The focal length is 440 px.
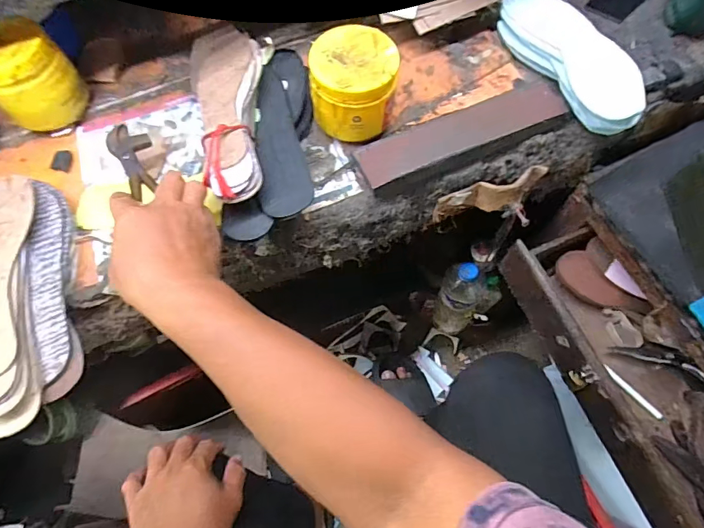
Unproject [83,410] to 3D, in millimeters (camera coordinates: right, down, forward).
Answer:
(-426, 232, 691)

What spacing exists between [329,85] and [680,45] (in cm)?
46.7

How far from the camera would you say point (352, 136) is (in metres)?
0.492

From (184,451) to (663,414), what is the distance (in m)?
0.627

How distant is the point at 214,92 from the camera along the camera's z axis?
0.491 m

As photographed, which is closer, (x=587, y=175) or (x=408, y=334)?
(x=587, y=175)

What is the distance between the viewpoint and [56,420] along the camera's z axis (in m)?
0.650

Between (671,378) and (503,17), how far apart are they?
533 mm

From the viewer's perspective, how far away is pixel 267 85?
1.739 ft

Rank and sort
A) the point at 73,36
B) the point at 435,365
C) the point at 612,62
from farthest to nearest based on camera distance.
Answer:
the point at 435,365 → the point at 73,36 → the point at 612,62

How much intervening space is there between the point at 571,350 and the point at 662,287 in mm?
131

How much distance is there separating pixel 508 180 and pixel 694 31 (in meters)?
0.308

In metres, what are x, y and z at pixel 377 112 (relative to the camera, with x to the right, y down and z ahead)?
(0.027, -0.164, 0.470)

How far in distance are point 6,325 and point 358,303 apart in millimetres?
696

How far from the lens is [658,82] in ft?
1.689

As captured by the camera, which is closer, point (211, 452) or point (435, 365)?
point (211, 452)

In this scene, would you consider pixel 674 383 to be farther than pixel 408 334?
No

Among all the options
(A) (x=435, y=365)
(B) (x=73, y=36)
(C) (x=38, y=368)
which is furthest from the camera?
(A) (x=435, y=365)

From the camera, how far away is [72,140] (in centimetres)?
54.2

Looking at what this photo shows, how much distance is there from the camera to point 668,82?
0.529 m

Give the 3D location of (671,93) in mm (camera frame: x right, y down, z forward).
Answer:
(387, -206, 527)

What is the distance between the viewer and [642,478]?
53.3 cm

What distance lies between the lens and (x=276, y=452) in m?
0.308
